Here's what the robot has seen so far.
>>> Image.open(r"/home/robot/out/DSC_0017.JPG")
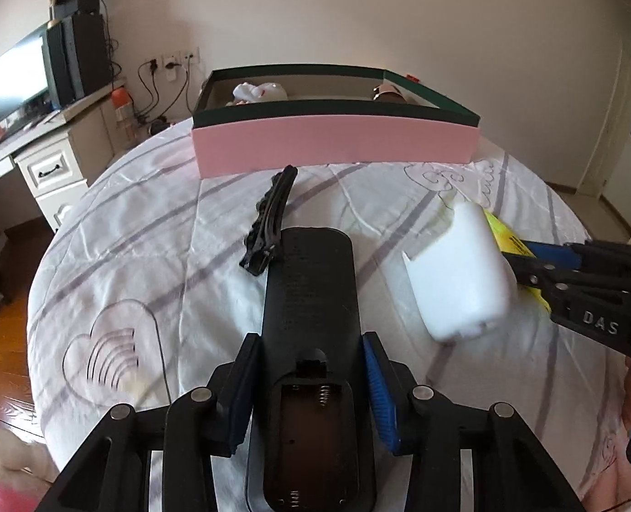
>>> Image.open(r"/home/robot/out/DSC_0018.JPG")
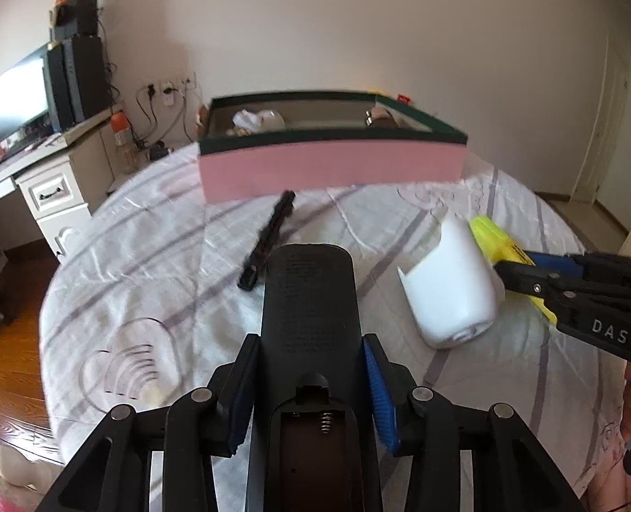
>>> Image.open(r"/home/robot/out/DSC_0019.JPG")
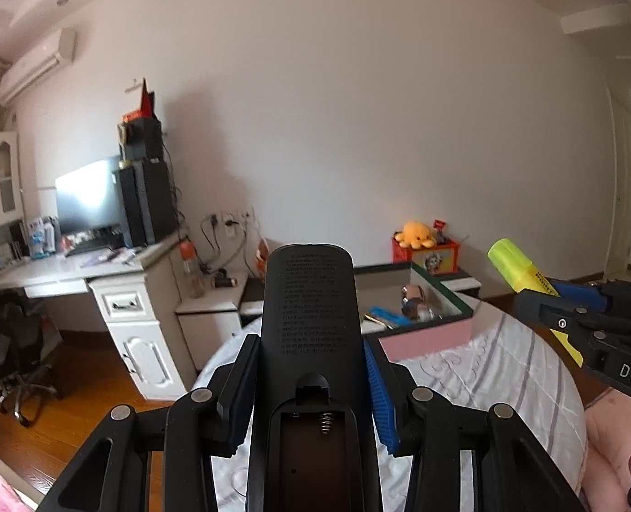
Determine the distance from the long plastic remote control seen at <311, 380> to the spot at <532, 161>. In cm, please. Close to 216.9cm.
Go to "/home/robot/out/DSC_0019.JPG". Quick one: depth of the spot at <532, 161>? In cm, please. I'd estimate 145.5cm.
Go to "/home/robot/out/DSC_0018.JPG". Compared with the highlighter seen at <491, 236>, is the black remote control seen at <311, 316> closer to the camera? Yes.
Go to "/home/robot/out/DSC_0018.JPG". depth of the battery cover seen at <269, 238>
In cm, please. I'd estimate 18.5cm.
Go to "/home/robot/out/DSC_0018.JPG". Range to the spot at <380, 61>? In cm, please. Around 112.3cm.
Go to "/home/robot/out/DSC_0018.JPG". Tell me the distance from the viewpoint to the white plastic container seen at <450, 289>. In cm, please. Approximately 11.9cm.
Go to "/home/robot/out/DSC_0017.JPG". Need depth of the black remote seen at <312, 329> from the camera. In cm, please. It's about 11.0cm away.
